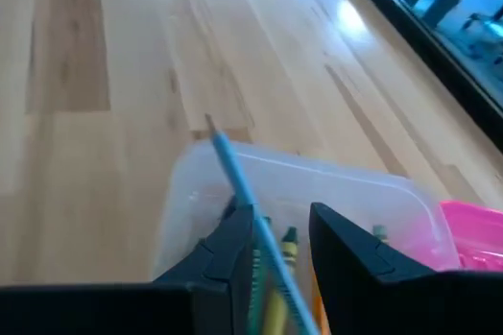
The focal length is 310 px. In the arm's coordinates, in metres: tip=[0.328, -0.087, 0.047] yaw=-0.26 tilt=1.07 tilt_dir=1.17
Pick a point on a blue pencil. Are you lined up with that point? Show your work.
Blue pencil: at (303, 321)
Spot straight below the gripper: (266, 239)
Error right in the image ≈ 0.016 m
Error up in the image ≈ -0.027 m
Image right, in the arm's axes = (cos(yaw), sin(yaw)) = (cos(-0.26), sin(-0.26)) = (0.966, -0.257)
Image up, in the arm's axes = (-sin(yaw), cos(yaw)) = (0.257, 0.966)
Move = error right × image right + error up × image up = 0.016 × (0.966, -0.257) + (-0.027) × (0.257, 0.966) = (0.009, -0.030) m
New position = tip + move = (0.328, -0.087) + (0.009, -0.030) = (0.337, -0.117) m
Length of the move = √(0.009² + (-0.030)²) = 0.031 m
Lined up (within 0.02 m)? 0.031 ≥ 0.02, so no
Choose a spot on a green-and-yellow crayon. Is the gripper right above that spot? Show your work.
Green-and-yellow crayon: at (275, 317)
Spot straight below the gripper: (266, 239)
Error right in the image ≈ 0.010 m
Error up in the image ≈ -0.023 m
Image right, in the arm's axes = (cos(yaw), sin(yaw)) = (cos(-0.26), sin(-0.26)) = (0.966, -0.257)
Image up, in the arm's axes = (-sin(yaw), cos(yaw)) = (0.257, 0.966)
Move = error right × image right + error up × image up = 0.010 × (0.966, -0.257) + (-0.023) × (0.257, 0.966) = (0.004, -0.025) m
New position = tip + move = (0.328, -0.087) + (0.004, -0.025) = (0.332, -0.112) m
Length of the move = √(0.004² + (-0.025)²) = 0.025 m
Lined up (within 0.02 m)? 0.025 ≥ 0.02, so no
